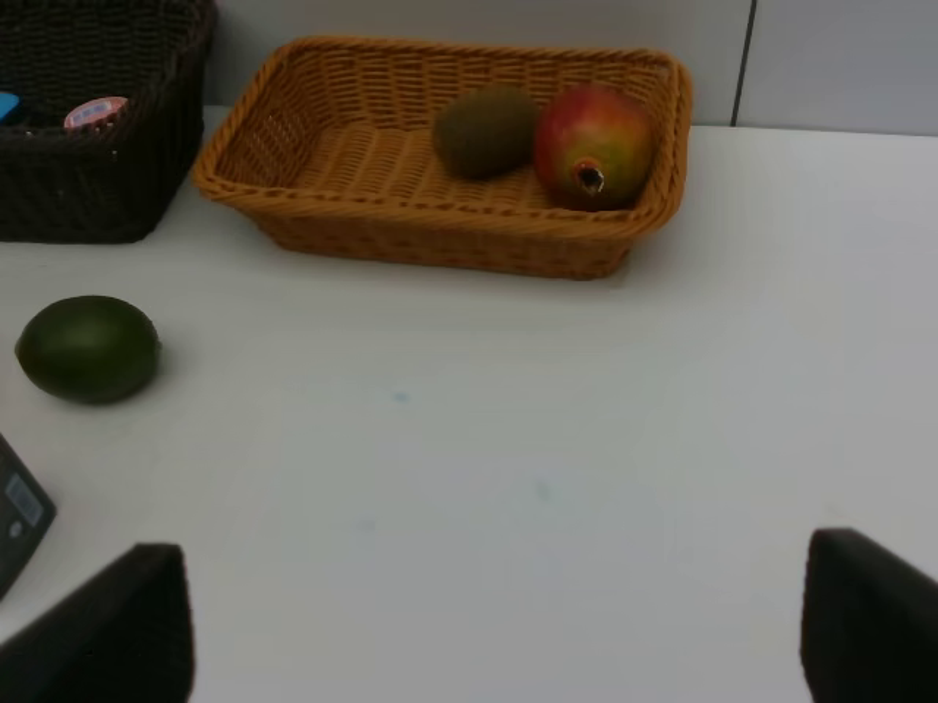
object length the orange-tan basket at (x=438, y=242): 29.8 cm.
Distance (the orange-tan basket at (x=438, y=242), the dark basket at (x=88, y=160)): 21.9 cm.
